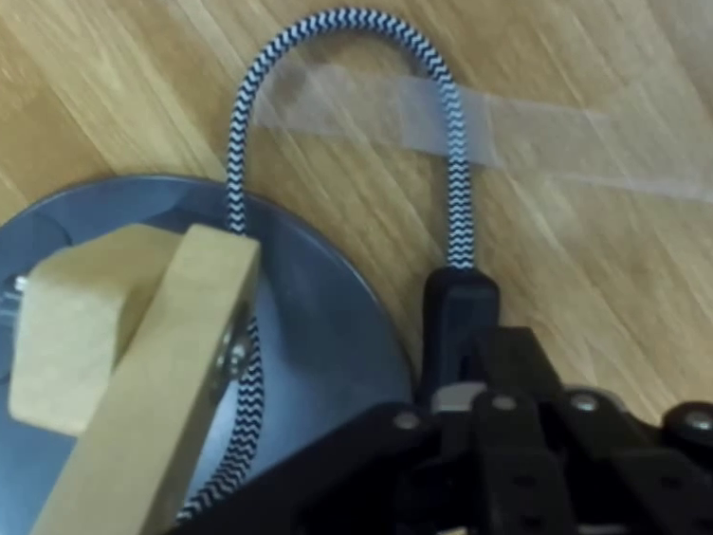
- Tell me how far into the scene pixel (173, 3) sits, measured from the camera. Roughly is fine.
- The depth of pixel (173, 3) is 187 mm.
- Need depth of the desk lamp at (162, 393) from the camera. Roughly is fine.
- The desk lamp at (162, 393) sits 119 mm from the camera.
- For this image, determine the depth of pixel (350, 51). Roughly is fine.
- Pixel (350, 51) is at a depth of 186 mm.
